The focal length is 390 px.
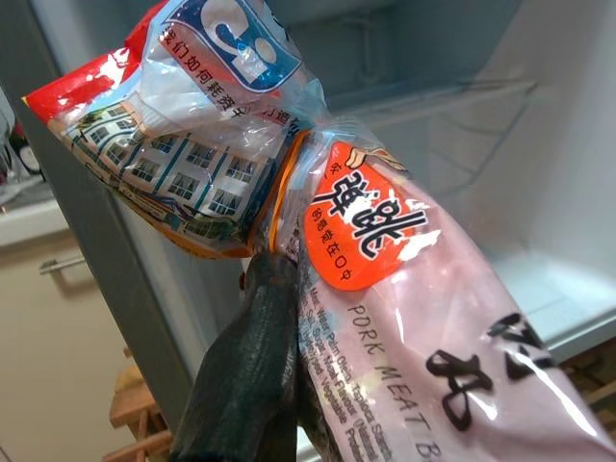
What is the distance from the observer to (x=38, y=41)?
0.148 metres

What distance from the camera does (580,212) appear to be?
0.364 m

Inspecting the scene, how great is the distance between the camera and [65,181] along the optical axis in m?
0.172

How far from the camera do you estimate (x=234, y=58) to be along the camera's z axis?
7.2 centimetres

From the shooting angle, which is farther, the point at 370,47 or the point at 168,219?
the point at 370,47

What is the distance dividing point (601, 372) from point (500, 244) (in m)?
0.159

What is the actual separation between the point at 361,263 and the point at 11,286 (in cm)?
68.6

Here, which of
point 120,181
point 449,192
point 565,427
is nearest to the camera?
point 565,427

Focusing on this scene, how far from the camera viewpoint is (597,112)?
0.322 metres

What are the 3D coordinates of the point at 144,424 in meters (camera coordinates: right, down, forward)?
(-0.159, 0.187, 0.373)

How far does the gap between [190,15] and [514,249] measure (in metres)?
0.454

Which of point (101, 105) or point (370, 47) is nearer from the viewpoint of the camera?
point (101, 105)

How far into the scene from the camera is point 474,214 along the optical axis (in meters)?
0.485

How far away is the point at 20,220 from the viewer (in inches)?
21.49

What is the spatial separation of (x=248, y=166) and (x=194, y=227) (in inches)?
0.72

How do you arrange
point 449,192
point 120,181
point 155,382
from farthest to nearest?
1. point 449,192
2. point 155,382
3. point 120,181

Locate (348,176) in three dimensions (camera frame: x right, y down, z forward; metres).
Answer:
(0.007, -0.010, 0.070)

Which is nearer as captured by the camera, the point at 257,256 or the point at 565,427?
the point at 565,427

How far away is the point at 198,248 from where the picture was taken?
3.74 inches

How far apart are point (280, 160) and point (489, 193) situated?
1.445 ft

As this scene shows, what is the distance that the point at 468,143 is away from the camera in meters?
0.459

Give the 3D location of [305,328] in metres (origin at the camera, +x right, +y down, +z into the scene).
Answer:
(-0.001, 0.016, 0.065)

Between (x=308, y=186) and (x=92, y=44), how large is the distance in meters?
0.139
